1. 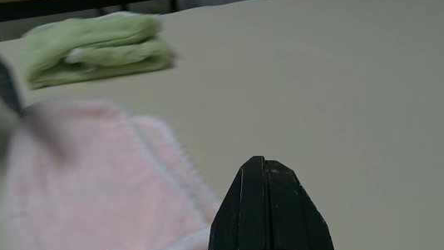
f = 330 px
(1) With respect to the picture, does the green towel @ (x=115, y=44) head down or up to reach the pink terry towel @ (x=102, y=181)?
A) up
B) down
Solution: B
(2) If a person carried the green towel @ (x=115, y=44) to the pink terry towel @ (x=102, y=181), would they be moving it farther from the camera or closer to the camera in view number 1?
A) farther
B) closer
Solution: B
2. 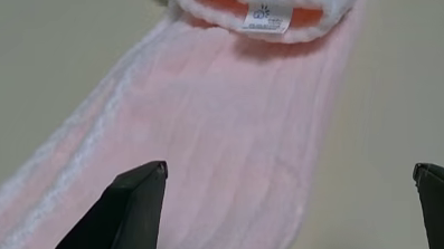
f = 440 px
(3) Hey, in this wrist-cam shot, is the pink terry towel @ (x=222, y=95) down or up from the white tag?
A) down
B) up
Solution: A
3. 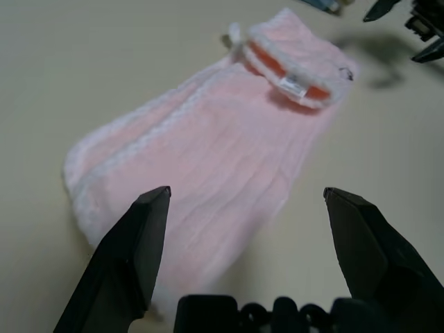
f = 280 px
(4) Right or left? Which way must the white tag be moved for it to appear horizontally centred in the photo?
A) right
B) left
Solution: B
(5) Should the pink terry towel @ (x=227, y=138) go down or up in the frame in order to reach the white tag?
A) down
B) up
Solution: B
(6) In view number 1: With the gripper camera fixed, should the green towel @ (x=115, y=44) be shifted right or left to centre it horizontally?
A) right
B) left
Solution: A
